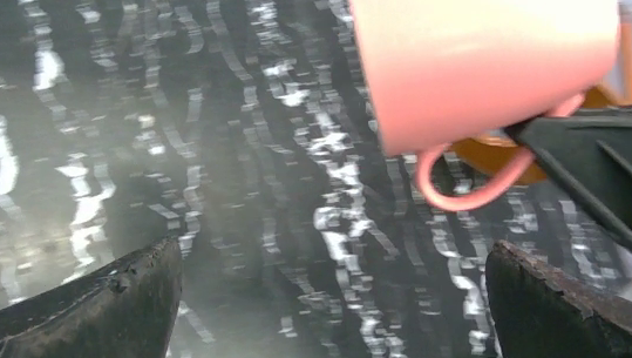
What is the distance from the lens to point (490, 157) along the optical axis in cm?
55.9

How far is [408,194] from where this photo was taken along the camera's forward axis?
0.51 m

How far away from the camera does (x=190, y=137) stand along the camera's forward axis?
15.12 inches

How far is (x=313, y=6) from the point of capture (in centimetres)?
49.8

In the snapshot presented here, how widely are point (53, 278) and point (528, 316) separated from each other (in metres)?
0.28

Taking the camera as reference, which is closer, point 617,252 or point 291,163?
point 291,163

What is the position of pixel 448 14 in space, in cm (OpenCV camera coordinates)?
(5.2, -6.4, 19.5)

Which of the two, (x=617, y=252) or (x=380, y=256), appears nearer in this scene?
(x=380, y=256)

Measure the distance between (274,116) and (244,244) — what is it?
0.377 ft

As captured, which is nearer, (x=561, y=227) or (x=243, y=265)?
(x=243, y=265)

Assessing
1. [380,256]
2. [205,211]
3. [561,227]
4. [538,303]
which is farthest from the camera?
[561,227]

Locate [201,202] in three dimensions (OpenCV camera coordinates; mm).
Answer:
(-83, 17, 374)

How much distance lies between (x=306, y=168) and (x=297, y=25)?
5.55 inches

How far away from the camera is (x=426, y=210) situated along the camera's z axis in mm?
512

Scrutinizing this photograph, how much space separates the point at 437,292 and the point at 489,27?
34.6 cm

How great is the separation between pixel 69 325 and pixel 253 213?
1.013 ft

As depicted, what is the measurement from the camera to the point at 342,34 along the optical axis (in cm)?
51.1

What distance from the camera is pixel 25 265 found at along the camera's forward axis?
0.30 metres

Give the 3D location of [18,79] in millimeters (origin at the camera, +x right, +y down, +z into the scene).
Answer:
(-186, -62, 326)

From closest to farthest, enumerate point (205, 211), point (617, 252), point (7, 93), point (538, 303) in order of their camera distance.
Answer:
point (538, 303) → point (7, 93) → point (205, 211) → point (617, 252)

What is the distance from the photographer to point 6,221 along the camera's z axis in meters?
0.30

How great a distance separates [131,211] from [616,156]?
0.29 m

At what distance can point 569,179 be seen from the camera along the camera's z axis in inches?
9.04
